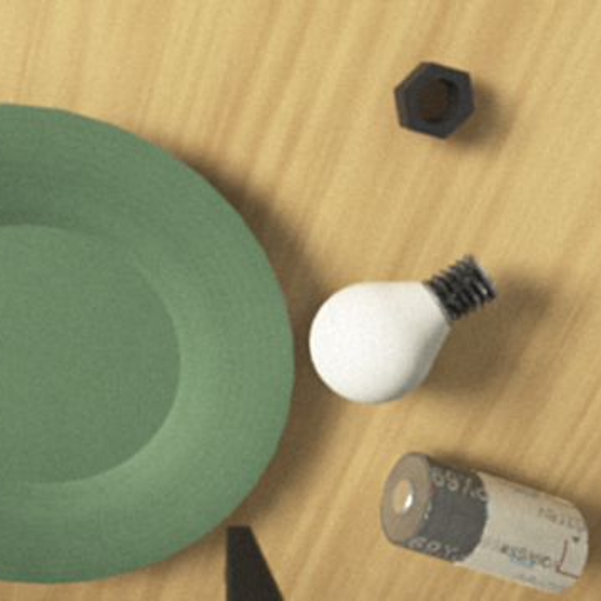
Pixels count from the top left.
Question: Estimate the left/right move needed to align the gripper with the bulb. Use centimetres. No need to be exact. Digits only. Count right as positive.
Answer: 7

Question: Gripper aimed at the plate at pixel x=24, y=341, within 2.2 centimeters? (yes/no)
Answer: no

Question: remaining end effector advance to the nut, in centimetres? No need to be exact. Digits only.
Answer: 10

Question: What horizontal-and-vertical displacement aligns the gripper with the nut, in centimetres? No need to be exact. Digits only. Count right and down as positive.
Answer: 9, -7

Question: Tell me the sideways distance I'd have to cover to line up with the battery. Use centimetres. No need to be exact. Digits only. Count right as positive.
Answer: 11

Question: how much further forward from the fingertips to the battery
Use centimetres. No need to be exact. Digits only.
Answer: 7

